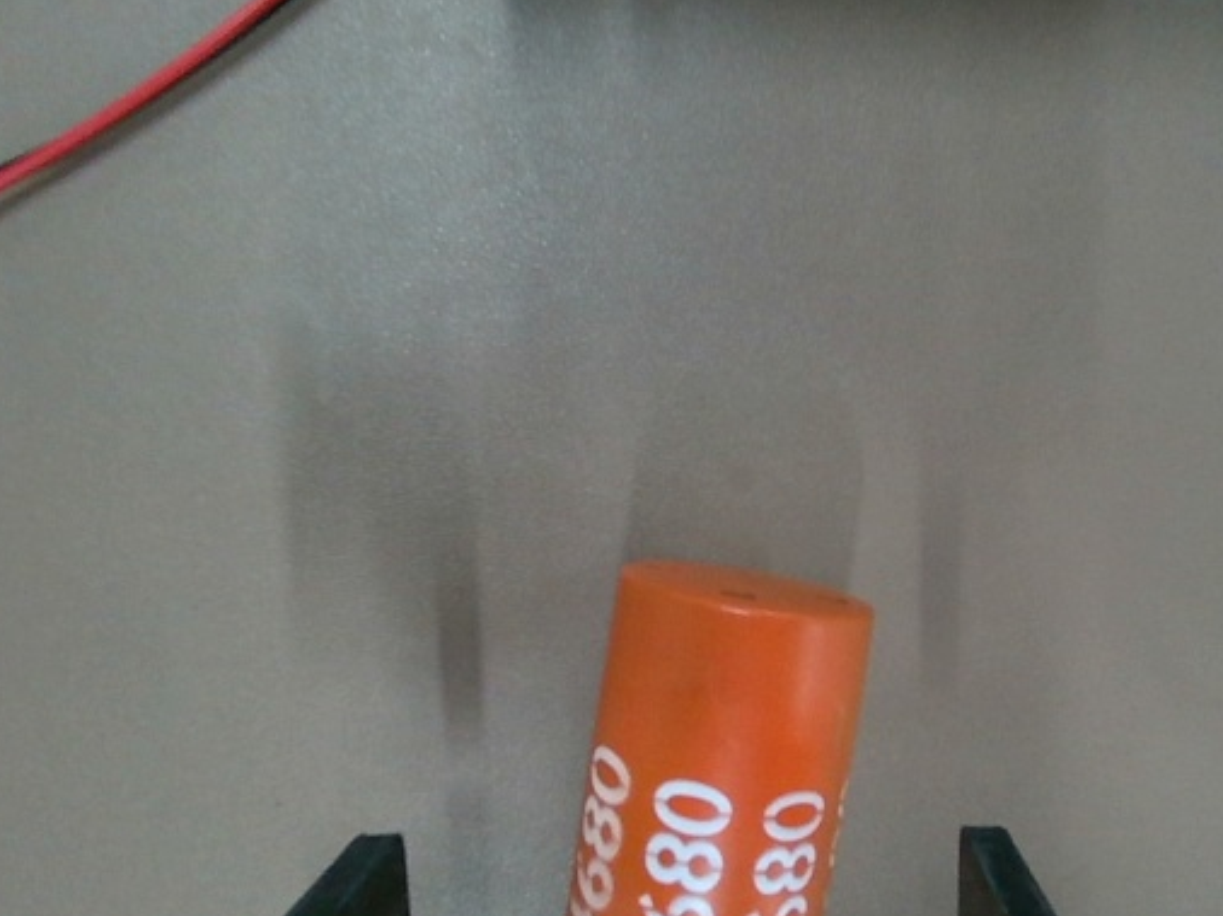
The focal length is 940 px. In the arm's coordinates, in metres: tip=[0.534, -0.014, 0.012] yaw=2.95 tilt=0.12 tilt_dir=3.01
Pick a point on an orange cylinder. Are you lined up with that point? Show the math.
Orange cylinder: at (721, 755)
Spot straight below the gripper: (688, 852)
Error right in the image ≈ 0.005 m
Error up in the image ≈ 0.023 m
Image right, in the arm's axes = (cos(yaw), sin(yaw)) = (cos(2.95), sin(2.95)) = (-0.982, 0.190)
Image up, in the arm's axes = (-sin(yaw), cos(yaw)) = (-0.190, -0.982)
Move = error right × image right + error up × image up = 0.005 × (-0.982, 0.190) + 0.023 × (-0.190, -0.982) = (-0.009, -0.022) m
Goal = tip + move = (0.534, -0.014) + (-0.009, -0.022) = (0.525, -0.036) m
Length of the move = √((-0.009)² + (-0.022)²) = 0.024 m
Lined up (within 0.02 m)? 0.024 ≥ 0.02, so no
